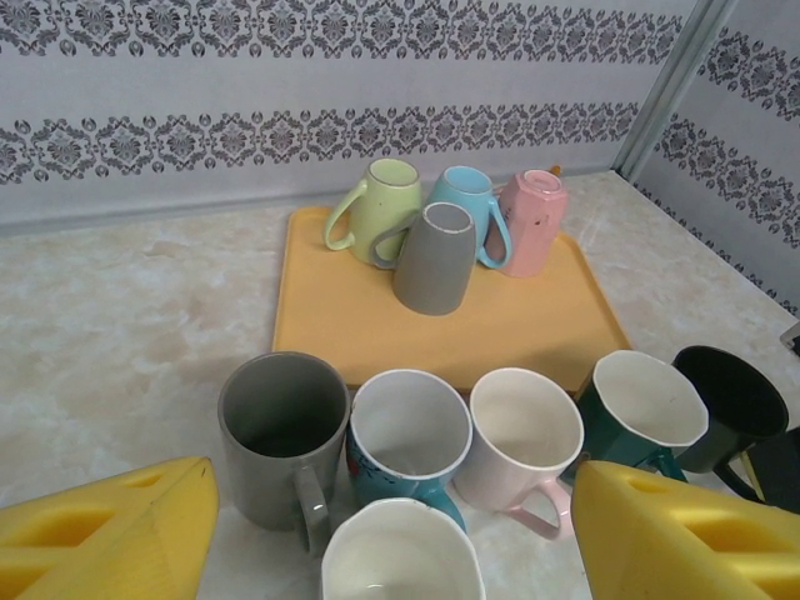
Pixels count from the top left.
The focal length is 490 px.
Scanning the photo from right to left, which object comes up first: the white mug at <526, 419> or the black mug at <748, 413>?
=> the black mug
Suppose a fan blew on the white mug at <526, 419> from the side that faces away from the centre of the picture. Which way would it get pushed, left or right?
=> left
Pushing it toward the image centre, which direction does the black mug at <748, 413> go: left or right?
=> left
